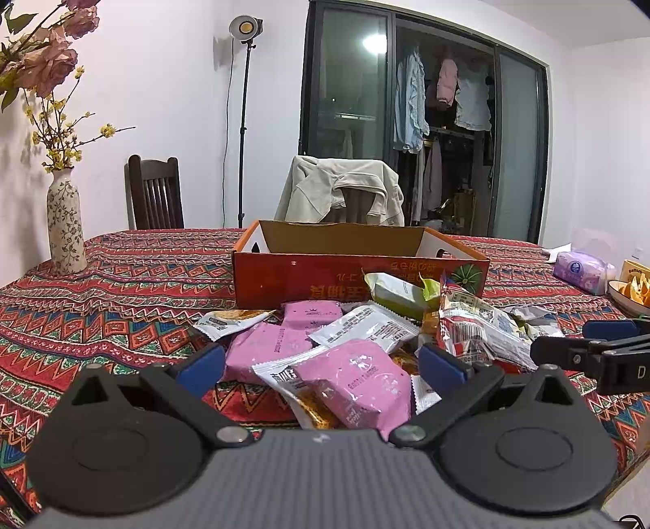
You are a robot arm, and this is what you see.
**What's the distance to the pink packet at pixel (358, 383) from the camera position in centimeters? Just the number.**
18.0

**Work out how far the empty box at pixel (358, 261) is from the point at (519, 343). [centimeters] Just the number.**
19.4

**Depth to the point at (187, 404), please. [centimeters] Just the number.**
6.9

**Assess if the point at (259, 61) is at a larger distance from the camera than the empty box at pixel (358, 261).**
yes

